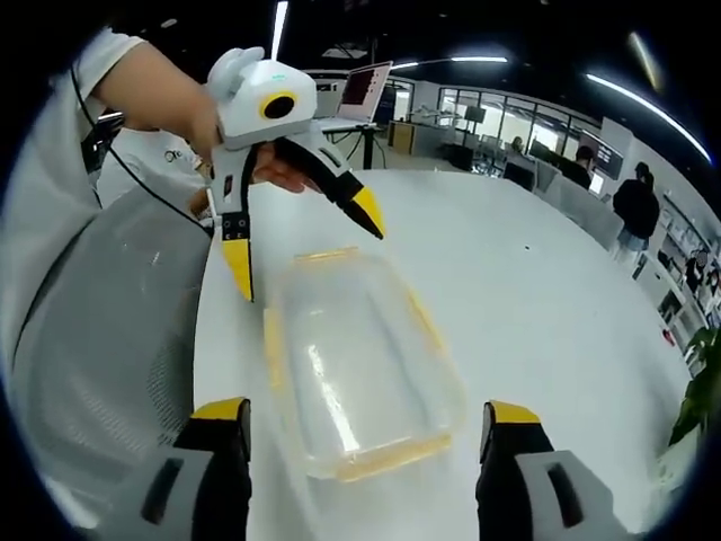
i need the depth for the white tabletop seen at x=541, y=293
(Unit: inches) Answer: 12.3
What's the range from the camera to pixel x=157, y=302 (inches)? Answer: 8.2
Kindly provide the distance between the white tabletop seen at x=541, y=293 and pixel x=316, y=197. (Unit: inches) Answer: 19.3
